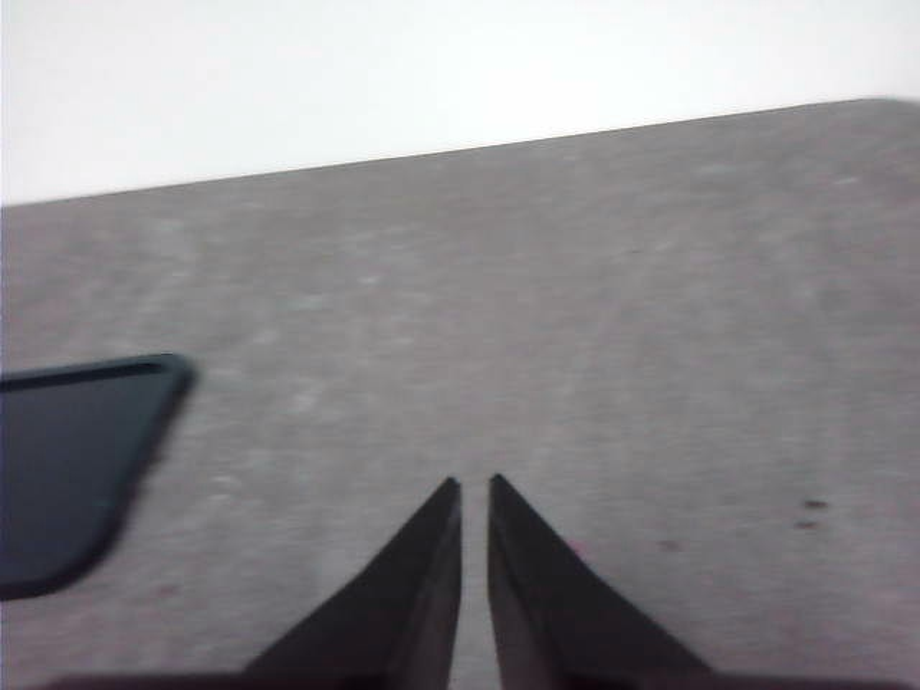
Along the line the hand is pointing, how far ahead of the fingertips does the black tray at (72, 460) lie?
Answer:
7.0 in.
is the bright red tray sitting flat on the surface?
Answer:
The tray-like object there is dark, nearly black, not red.
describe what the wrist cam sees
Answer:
A mottled gray-brown surface with a dark, rounded-corner tray-like object cut off at the left edge, dark gripper fingers at the bottom and a plain white background at the top.
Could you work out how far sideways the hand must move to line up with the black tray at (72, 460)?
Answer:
Left 7.9 in.
